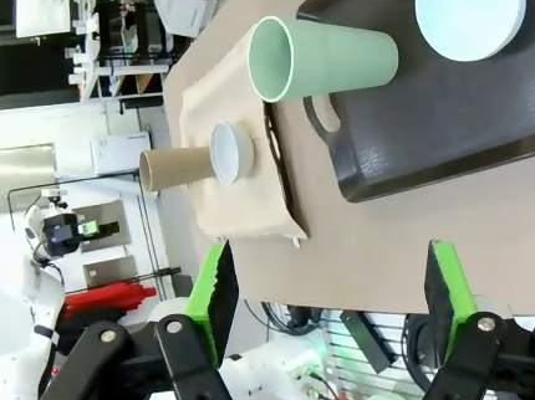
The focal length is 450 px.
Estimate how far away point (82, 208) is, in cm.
381.3
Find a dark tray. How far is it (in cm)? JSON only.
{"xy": [447, 119], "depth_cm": 48.1}
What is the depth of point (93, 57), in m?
2.790
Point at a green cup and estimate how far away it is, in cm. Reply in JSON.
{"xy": [297, 57], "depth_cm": 42.0}
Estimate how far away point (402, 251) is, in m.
0.562
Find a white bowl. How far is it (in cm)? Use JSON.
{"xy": [232, 143], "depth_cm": 78.7}
